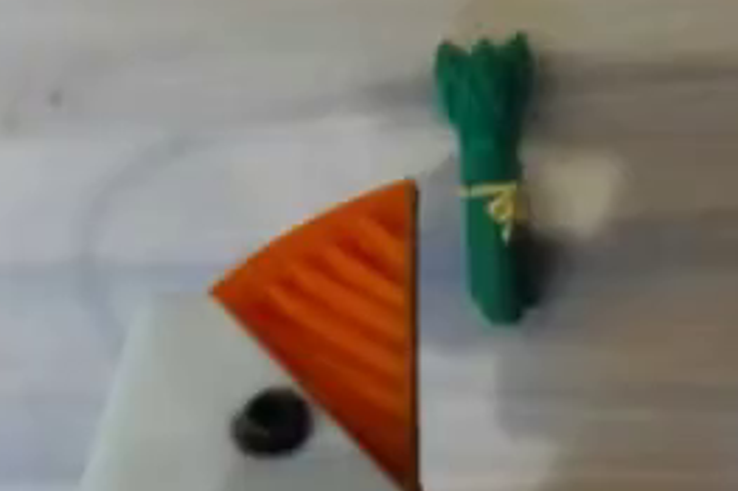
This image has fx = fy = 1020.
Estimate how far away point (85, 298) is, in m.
0.399
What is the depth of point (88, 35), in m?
0.396
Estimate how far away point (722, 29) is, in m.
0.359
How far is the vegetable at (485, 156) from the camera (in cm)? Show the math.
Actual span ≈ 9.4 cm
Opposite edges: (485, 40), (485, 315)
Span in pixels = 315 − 40 = 275 px
Depth = focal length × actual span ÷ span in pixels = 1020 × 9.4 ÷ 275 = 34.9 cm
